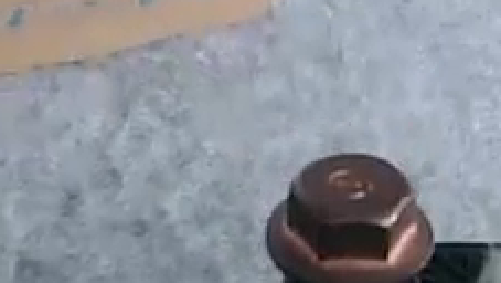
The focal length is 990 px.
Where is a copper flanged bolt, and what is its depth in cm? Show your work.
Location: (352, 233)
Endpoints: (268, 224), (429, 224)
Apparent span = 429 - 268 = 161 px
True span ≈ 2.0 cm
Distance = focal length * true span / apparent span = 990 * 2.0 / 161 = 12.3 cm
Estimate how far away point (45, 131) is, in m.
0.280
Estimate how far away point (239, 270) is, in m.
0.282
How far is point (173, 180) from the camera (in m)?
0.292
